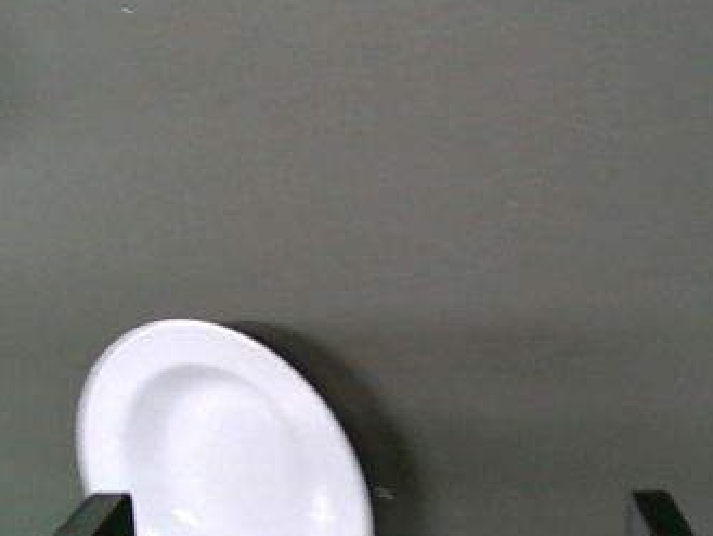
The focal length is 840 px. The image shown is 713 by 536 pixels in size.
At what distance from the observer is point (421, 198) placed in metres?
0.46

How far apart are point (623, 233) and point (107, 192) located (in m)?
0.34

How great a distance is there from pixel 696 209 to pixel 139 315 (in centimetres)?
36.6

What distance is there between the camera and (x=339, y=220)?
484 millimetres

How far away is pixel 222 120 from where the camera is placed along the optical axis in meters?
0.51

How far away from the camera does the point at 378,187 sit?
0.47m

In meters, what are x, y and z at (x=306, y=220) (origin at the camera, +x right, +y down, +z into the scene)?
(-0.028, -0.029, 0.495)

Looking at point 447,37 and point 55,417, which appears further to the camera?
point 55,417

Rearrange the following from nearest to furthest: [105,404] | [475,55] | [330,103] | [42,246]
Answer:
[475,55] → [330,103] → [105,404] → [42,246]

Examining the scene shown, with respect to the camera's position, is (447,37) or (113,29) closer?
(447,37)

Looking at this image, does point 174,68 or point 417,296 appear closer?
point 417,296

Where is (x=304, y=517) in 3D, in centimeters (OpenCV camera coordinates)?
(-3.1, 15.2, 52.6)

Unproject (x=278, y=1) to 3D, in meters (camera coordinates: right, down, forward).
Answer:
(-0.043, -0.150, 0.468)

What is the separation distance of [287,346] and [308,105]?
0.488 ft

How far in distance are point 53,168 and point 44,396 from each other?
6.86 inches

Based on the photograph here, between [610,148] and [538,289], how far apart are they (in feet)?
0.27

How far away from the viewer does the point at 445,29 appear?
1.394 ft

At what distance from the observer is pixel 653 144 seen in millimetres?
388

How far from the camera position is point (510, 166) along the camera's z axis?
42.6 cm

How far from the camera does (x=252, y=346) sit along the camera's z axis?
1.601 feet

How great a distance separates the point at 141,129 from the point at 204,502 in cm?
24.9

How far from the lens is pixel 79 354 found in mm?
614

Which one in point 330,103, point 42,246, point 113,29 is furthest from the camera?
point 42,246
